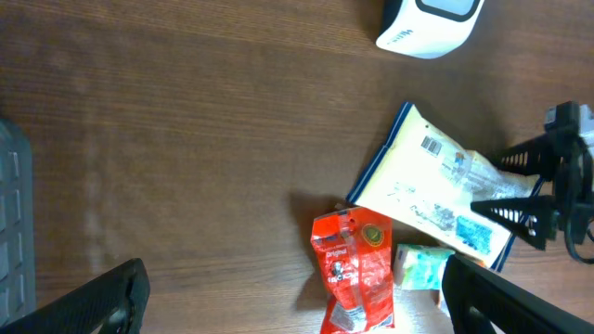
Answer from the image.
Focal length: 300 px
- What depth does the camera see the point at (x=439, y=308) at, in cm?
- 42.5 centimeters.
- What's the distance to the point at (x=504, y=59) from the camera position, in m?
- 0.407 meters.
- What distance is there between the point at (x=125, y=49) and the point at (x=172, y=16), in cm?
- 5.8 centimeters.
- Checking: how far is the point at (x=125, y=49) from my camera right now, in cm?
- 30.0 centimeters.
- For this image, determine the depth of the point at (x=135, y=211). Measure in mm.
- 318 millimeters.
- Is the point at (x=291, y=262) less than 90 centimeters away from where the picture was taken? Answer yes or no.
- Yes.
